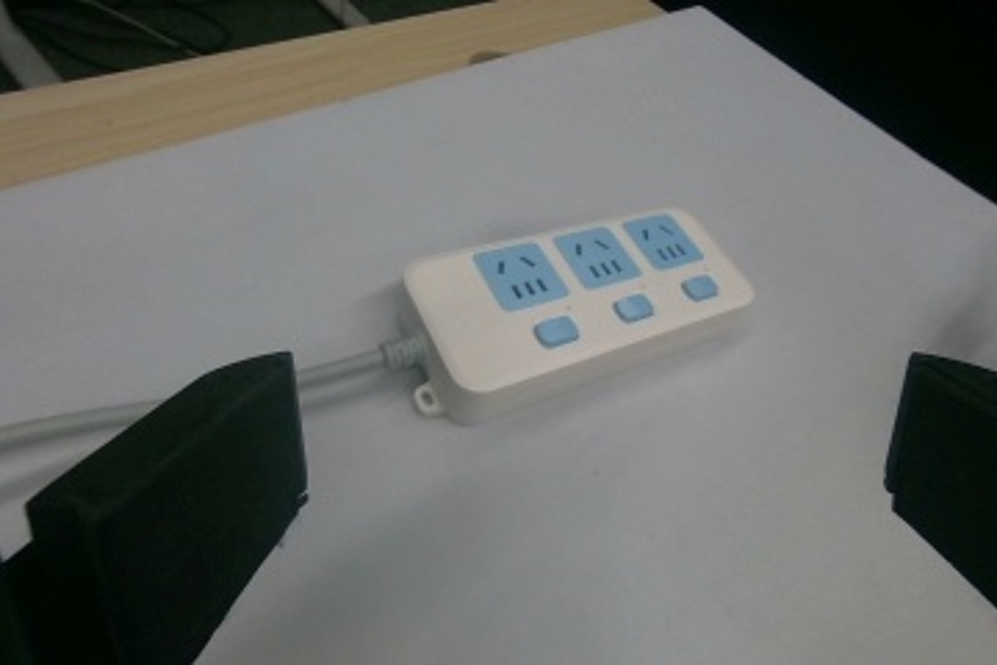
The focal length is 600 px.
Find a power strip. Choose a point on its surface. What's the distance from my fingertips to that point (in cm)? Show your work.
Where the fingertips would meet: pixel (591, 372), depth ≈ 11.4 cm
Power strip: pixel (577, 311), depth ≈ 26.4 cm
Ahead = object depth - fingertip depth = 26.4 - 11.4 = 15.0 cm
Right of the fingertips ≈ 0.7 cm
Down from the fingertips ≈ -1.7 cm
Straight-line distance = √(ahead² + right² + down²) = √(15.0² + 0.7² + (-1.7)²) = 15.1 cm
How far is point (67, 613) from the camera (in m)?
0.052
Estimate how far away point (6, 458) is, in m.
0.200
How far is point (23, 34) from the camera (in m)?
1.355
